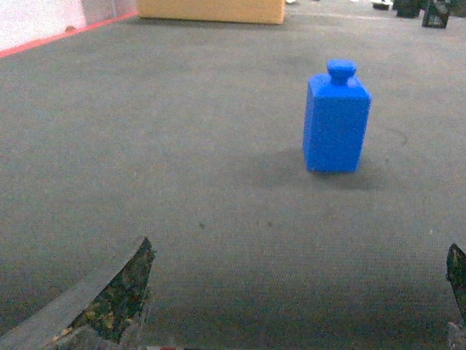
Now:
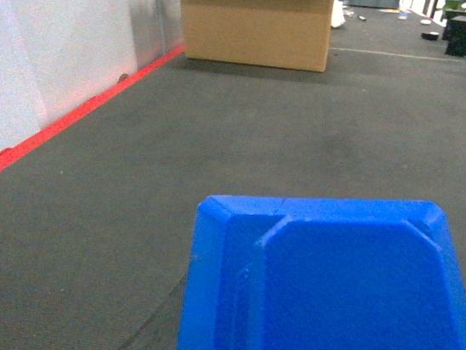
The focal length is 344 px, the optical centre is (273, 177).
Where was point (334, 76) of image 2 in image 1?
[291, 26]
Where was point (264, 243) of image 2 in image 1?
moved
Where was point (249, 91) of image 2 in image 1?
[206, 35]
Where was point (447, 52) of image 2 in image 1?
[398, 15]
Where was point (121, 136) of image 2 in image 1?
[70, 60]
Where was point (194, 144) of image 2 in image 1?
[151, 63]
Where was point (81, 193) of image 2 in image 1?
[25, 93]
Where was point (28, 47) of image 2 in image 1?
out of view
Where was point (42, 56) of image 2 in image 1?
out of view
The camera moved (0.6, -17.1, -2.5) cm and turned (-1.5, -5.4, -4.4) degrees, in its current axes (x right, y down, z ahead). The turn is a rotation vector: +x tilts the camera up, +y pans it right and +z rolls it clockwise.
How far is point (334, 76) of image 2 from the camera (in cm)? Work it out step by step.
Same point in image 1: (291, 26)
Lens distortion: small
Corrected for the turn = (291, 26) rotated by (1.5, 5.4, 4.4) degrees = (336, 17)
Shift in y = 17 - 76 = -59 px
Pixels from centre = 17 - 177 = -160 px
Depth = (focal length · move down - pixels from centre · move ahead) / shift = (344 · (-17.1) - (-160) · (-2.5)) / (-59) = (-5882.4 - 400) / (-59) = -6282.4 / (-59) = 106.5 cm
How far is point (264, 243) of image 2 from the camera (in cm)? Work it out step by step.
Same point in image 1: it moved, so can't triangulate
Estimated depth ≈ 6.3 cm
